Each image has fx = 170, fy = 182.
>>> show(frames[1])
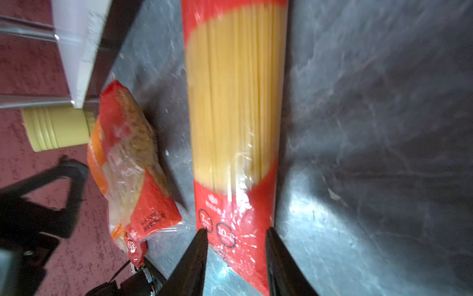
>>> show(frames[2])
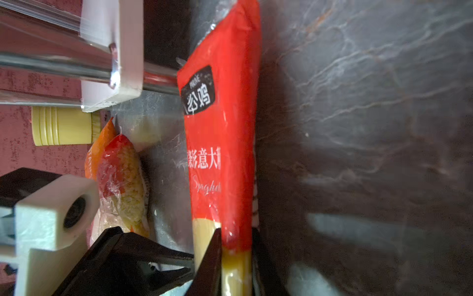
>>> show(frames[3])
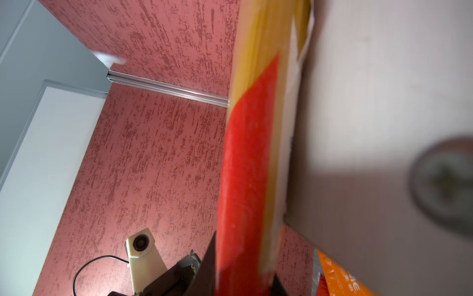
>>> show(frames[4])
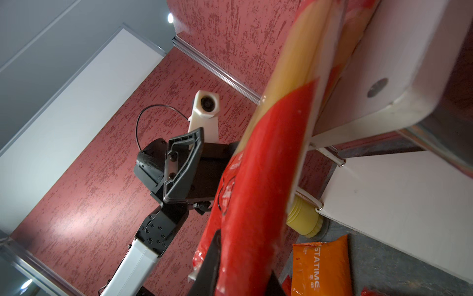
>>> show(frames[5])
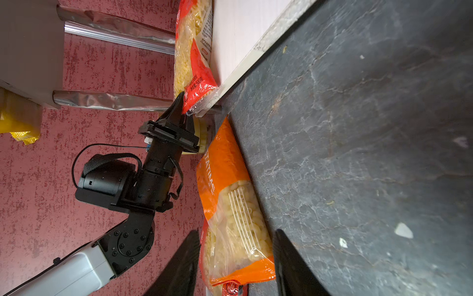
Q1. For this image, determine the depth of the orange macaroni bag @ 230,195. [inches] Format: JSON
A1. {"estimate_in": 10.7}

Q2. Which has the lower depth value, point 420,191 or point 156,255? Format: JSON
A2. {"estimate": "point 420,191"}

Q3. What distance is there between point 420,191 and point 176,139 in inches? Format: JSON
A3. {"estimate_in": 11.3}

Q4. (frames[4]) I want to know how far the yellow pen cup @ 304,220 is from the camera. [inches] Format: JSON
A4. {"estimate_in": 21.5}

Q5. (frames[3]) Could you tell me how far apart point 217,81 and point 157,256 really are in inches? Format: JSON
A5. {"estimate_in": 21.3}

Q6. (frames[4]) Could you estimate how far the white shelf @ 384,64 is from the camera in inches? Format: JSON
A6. {"estimate_in": 4.0}

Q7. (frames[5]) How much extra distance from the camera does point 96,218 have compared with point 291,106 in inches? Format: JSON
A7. {"estimate_in": 11.2}

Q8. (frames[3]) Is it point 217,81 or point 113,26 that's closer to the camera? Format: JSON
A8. {"estimate": "point 113,26"}

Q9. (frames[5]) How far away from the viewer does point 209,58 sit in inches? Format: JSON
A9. {"estimate_in": 11.3}

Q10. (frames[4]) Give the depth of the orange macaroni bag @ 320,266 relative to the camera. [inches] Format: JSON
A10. {"estimate_in": 16.9}

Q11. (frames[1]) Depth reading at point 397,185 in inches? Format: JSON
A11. {"estimate_in": 3.1}

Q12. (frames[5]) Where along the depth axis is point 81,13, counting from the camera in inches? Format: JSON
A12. {"estimate_in": 13.5}

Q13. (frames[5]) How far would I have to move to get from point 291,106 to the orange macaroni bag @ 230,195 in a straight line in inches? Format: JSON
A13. {"estimate_in": 6.2}

